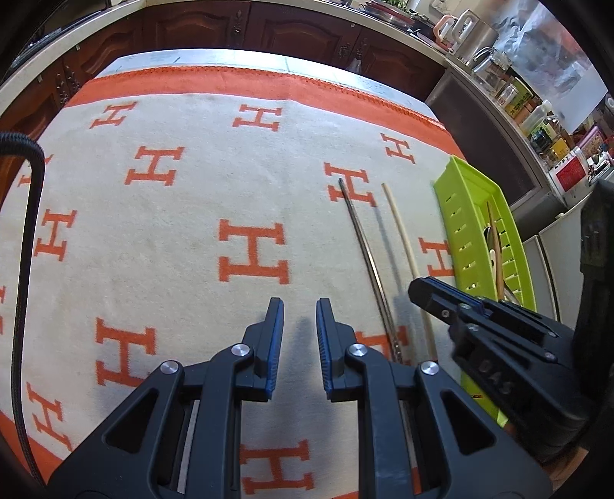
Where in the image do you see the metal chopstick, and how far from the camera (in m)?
(362,246), 0.179 m

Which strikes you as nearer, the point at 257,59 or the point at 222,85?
the point at 222,85

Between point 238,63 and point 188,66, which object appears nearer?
point 188,66

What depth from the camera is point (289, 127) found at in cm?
22.1

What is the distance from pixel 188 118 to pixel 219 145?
0.056 metres

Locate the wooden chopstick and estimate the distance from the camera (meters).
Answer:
(400,238), 0.196 meters

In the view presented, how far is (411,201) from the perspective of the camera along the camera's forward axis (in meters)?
0.222

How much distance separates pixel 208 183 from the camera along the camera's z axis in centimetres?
16.8

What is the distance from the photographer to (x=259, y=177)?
183 millimetres

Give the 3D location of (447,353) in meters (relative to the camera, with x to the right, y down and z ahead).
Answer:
(0.127, 0.097, 0.158)

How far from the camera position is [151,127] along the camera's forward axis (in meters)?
0.178

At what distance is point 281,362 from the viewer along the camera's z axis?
5.02 inches

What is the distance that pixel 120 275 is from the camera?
0.120 meters

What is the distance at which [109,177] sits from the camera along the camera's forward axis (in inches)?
5.72

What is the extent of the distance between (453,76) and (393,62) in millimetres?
236

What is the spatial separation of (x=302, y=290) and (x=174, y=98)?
0.247 m

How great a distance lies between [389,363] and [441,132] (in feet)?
1.439

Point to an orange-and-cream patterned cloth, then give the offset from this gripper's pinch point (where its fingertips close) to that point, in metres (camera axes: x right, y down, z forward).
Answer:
[154,250], offset (-0.097, -0.029, 0.005)

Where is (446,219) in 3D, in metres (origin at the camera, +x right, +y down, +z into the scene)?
(0.159, -0.023, 0.222)

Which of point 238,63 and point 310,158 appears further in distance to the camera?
point 238,63
